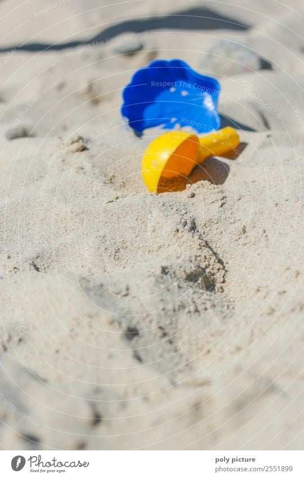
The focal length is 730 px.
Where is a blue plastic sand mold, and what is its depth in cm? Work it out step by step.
Location: (171, 98)
Opposite edges: (123, 94), (217, 101)
Span in pixels = √((217 − 123)² + (101 − 94)²) = 94 px
Physical span ≈ 10.3 cm
Distance = focal length × physical span ÷ span in pixels = 730 × 10.3 ÷ 94 = 80.0 cm
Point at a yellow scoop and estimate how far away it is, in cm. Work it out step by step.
Location: (183, 153)
Opposite edges: (141, 169), (237, 133)
Span in pixels = √((237 − 141)² + (169 − 133)²) = 103 px
Physical span ≈ 9.8 cm
Distance = focal length × physical span ÷ span in pixels = 730 × 9.8 ÷ 103 = 69.5 cm
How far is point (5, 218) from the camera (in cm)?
67.2
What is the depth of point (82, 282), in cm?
55.9
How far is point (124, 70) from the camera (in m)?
0.91
